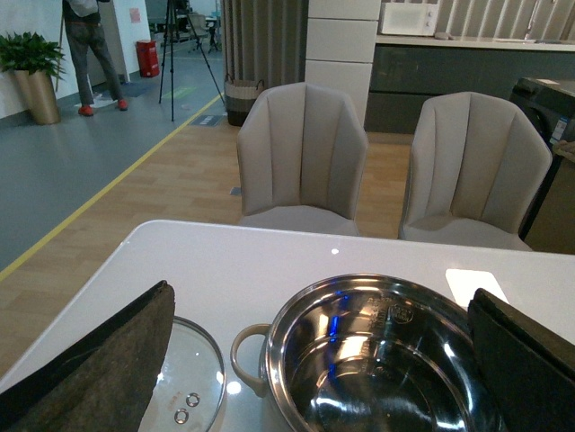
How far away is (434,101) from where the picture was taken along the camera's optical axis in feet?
4.065

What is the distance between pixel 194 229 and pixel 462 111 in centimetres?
102.5

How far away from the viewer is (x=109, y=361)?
7.0cm

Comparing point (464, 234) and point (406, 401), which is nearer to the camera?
point (406, 401)

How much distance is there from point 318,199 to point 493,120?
68.9cm

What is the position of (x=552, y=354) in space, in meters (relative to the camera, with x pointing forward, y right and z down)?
(0.073, 0.055, 0.027)

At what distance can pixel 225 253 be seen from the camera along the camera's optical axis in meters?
0.732

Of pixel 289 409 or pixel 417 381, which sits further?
pixel 417 381

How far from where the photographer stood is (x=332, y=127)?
132.1cm

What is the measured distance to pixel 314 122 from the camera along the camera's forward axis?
1.345 metres

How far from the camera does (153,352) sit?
88mm

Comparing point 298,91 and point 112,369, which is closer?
point 112,369

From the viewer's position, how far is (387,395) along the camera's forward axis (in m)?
0.425

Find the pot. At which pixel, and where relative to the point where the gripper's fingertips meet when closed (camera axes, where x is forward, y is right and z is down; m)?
(386, 360), offset (0.350, 0.117, 0.154)

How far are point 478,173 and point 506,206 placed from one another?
6.35 inches

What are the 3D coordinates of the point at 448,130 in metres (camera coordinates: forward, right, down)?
(1.253, 0.568, -0.318)

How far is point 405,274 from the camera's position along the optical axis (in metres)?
0.690

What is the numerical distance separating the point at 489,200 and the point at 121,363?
151.6 cm
